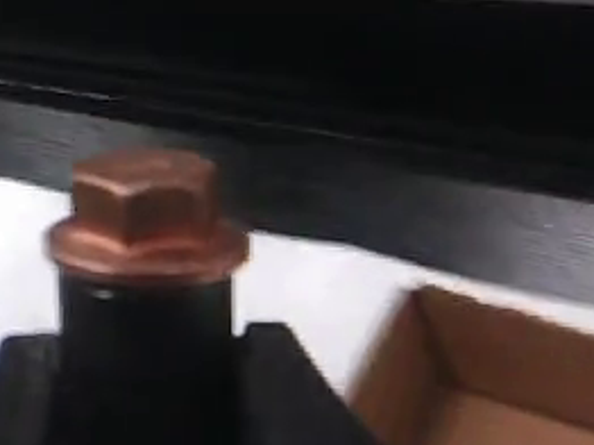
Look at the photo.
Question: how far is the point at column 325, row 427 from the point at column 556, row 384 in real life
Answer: 231 millimetres

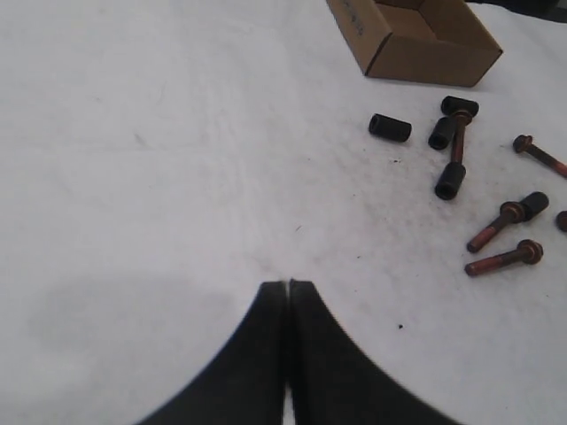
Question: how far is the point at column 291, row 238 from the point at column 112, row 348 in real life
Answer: 124 millimetres

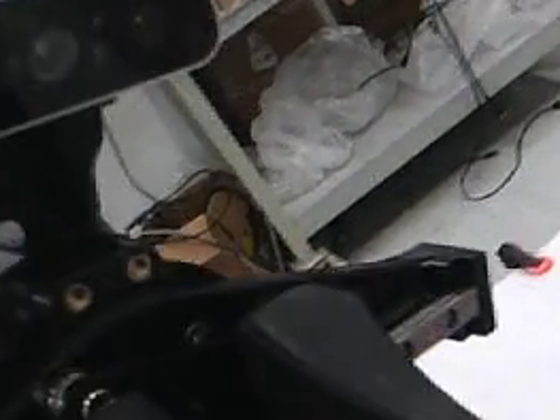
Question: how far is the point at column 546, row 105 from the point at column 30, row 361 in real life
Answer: 2337 millimetres

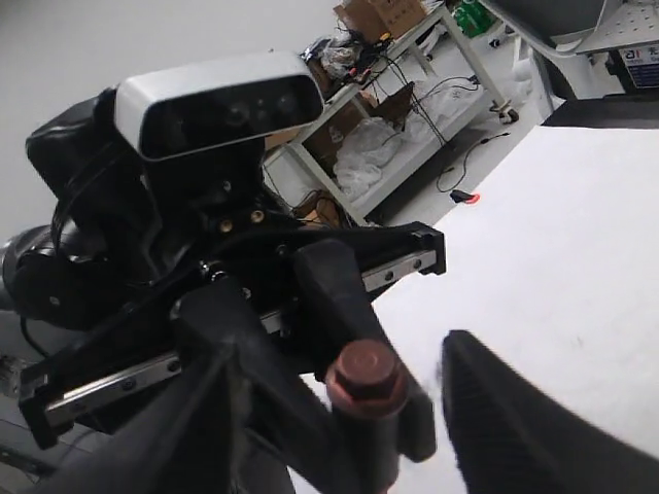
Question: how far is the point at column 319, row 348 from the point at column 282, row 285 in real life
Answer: 36 millimetres

